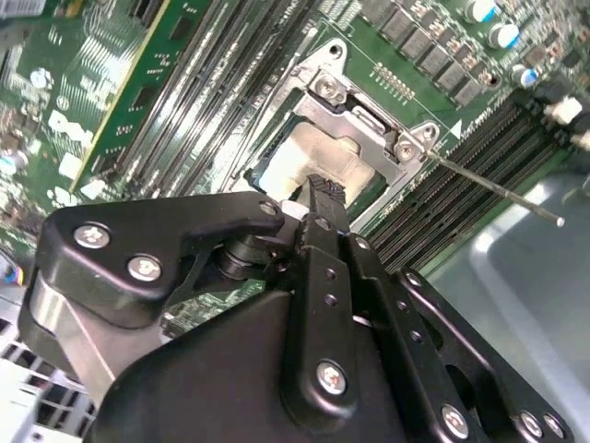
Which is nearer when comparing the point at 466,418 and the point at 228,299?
the point at 466,418

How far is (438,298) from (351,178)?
7.3cm

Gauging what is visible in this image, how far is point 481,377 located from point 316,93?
0.12 m

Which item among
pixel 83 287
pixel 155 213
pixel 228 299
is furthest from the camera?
pixel 228 299

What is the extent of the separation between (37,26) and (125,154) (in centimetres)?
5.8

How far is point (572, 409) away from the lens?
0.12 metres

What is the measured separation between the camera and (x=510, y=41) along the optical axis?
0.14 meters

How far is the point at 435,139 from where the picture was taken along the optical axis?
167mm

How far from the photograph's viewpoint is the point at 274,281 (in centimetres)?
11.0

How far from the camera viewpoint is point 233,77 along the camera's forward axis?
15.2cm

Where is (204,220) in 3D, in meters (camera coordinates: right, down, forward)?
(-0.022, 0.000, 0.092)

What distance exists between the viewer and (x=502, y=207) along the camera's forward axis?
18.7cm

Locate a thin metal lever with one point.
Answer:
(498,189)

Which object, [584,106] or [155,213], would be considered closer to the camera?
[155,213]

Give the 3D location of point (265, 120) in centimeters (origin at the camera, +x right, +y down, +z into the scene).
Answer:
(-1.2, -4.4, 16.2)

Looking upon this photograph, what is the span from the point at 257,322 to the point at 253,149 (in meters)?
0.11

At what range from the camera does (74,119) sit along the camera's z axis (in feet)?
0.54

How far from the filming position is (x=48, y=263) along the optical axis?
0.06 metres
